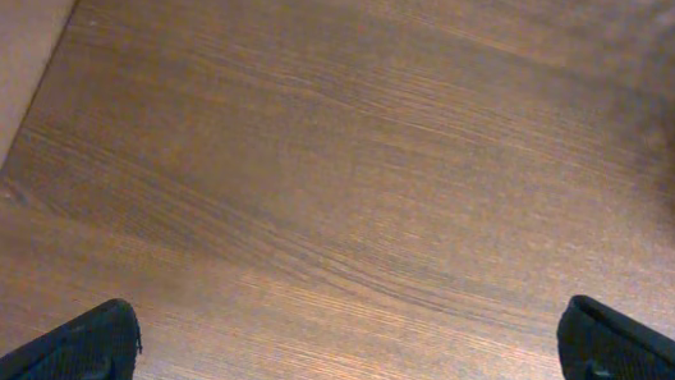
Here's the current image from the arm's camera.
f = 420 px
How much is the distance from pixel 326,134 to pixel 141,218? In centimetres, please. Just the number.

18.7

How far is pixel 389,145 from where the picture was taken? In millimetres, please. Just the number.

400

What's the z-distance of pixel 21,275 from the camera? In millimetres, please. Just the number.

382

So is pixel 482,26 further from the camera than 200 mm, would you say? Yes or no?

yes

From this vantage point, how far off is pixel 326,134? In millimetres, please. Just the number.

402

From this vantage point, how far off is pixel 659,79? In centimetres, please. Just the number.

40.9

